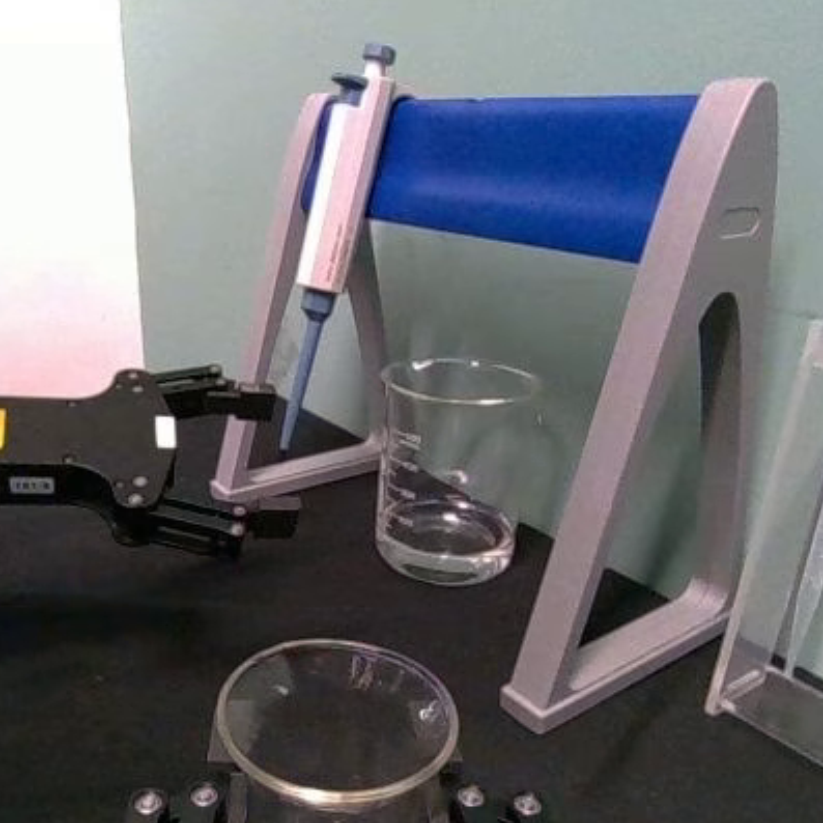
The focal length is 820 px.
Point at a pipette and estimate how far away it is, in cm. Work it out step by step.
Position in the image: (361, 110)
Endpoints: (302, 241), (353, 252)
Size in pixels = sqrt((353 - 302)**2 + (252 - 241)**2) = 52 px
Physical size ~ 3.1 cm
Depth = focal length * physical size / size in pixels = 820 * 3.1 / 52 = 48.9 cm
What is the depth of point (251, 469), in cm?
63.1
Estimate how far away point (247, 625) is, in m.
0.447
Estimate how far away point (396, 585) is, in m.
0.493
